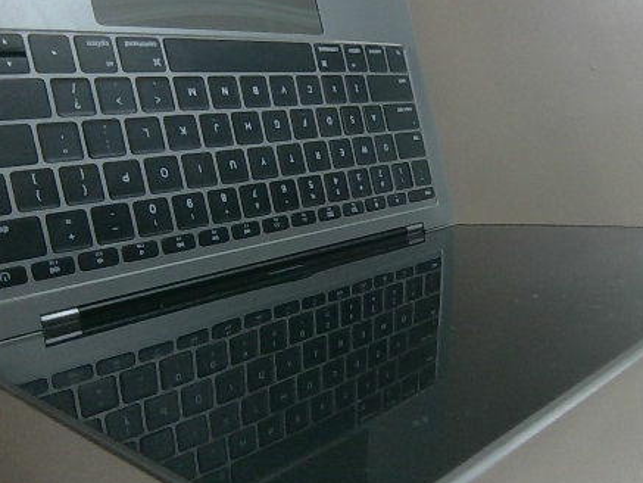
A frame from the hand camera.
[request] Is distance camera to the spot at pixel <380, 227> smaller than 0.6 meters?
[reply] Yes.
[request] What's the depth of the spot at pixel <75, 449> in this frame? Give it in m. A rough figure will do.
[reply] About 0.29 meters.
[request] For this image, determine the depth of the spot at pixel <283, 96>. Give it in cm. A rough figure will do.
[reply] About 37 centimeters.
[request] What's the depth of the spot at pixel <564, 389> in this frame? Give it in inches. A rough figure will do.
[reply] About 6 inches.
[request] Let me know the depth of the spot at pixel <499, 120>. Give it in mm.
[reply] About 521 millimeters.
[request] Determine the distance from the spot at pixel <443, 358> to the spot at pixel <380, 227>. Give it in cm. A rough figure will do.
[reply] About 22 centimeters.
